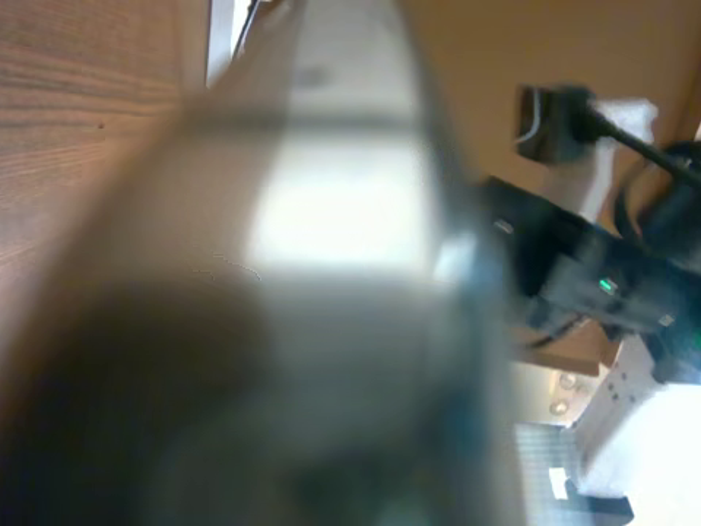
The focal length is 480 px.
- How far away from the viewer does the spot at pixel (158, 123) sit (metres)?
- 0.407 m.
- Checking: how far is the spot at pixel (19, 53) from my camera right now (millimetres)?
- 236 mm.
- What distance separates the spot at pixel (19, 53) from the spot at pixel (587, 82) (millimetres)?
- 879 mm.
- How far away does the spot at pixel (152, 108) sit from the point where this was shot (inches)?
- 15.4 in.
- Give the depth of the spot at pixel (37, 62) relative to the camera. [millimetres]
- 249 mm.
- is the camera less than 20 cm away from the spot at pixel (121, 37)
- No.
